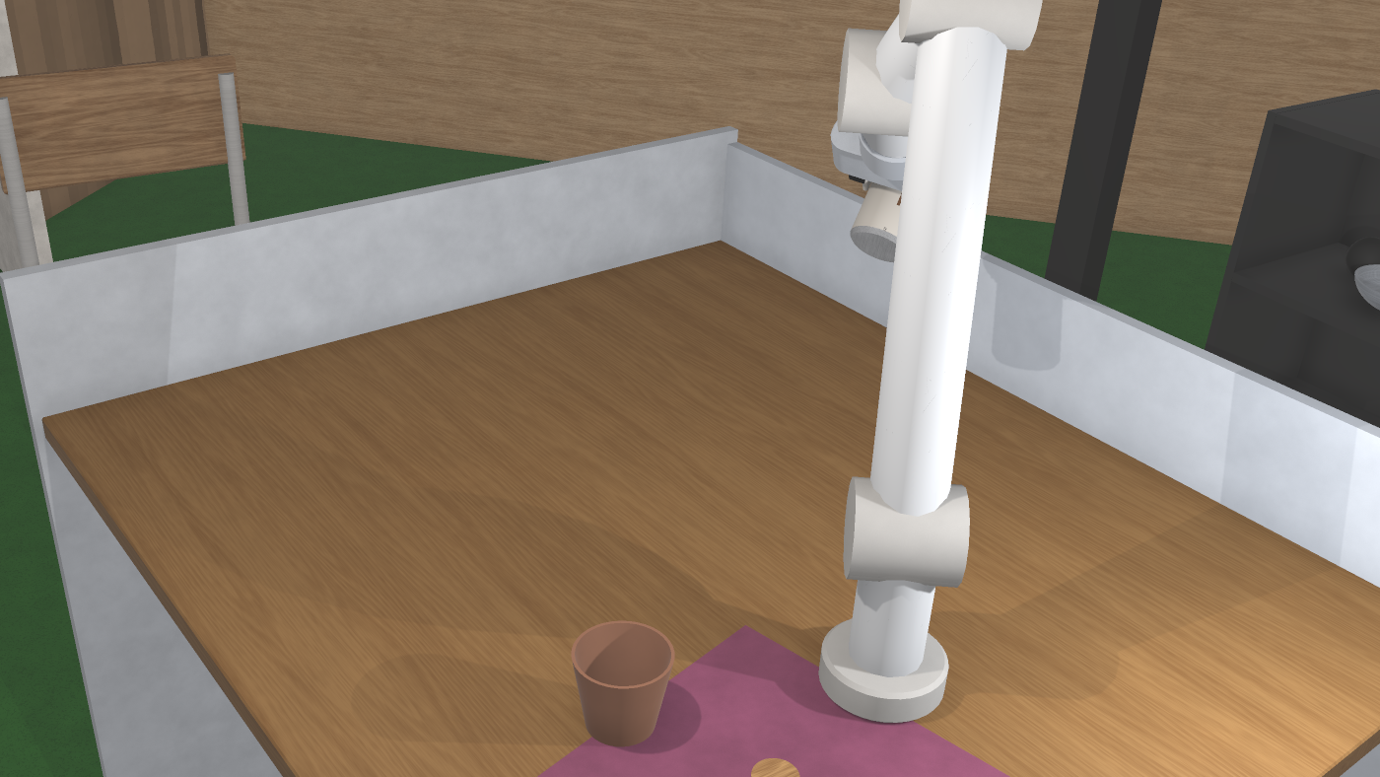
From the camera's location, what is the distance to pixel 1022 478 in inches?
62.57

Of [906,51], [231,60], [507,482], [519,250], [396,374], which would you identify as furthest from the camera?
[231,60]

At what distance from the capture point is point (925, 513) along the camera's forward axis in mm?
1141

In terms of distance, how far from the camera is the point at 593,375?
1754 mm

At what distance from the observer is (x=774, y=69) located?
4.26m

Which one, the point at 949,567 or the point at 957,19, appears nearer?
the point at 957,19

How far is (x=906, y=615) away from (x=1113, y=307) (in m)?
2.80

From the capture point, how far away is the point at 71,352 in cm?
158.0

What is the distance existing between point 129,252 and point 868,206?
0.86m

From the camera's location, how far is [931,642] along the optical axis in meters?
1.26

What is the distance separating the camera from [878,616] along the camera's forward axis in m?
1.19

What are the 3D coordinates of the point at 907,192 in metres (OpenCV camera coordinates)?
(0.173, -0.156, 1.082)

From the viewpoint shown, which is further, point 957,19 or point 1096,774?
point 1096,774

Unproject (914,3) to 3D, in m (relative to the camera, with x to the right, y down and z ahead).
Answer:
(0.167, -0.287, 1.013)

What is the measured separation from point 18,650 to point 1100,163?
91.72 inches

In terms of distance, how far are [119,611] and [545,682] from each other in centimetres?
80.4

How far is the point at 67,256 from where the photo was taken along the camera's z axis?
12.108 ft
